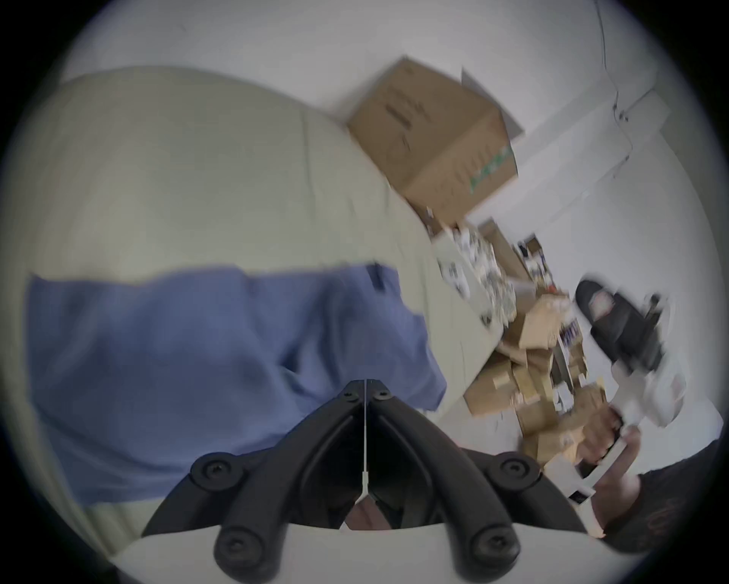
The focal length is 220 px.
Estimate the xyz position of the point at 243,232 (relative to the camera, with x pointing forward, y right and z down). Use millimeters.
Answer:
(216, -138, -69)

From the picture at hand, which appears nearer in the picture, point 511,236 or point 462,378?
point 462,378

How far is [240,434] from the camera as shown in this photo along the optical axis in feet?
0.379

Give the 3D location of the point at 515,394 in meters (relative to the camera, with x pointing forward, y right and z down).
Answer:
(0.957, 0.869, 0.583)

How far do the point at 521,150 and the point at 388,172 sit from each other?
1863mm

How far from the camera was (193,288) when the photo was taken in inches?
5.73

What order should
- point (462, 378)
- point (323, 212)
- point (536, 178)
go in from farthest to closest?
point (536, 178)
point (462, 378)
point (323, 212)

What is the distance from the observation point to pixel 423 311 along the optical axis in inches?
15.84

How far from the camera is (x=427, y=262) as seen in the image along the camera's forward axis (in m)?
0.548

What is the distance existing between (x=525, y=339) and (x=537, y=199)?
233.2cm

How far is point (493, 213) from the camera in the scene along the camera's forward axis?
7.757 feet

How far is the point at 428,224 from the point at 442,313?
0.440 metres

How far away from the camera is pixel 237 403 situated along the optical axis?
12.5cm

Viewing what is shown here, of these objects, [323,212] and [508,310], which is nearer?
[323,212]

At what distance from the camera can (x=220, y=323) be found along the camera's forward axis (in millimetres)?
149

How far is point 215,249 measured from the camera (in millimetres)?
183

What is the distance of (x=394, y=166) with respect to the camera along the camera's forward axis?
724 mm

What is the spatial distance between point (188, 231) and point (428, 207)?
2.860 feet

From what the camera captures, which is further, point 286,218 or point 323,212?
point 323,212

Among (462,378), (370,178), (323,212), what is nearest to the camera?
(323,212)

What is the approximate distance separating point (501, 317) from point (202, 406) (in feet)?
2.891

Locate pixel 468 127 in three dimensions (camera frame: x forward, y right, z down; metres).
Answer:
(0.516, 0.339, -0.541)

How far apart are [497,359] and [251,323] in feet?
4.237
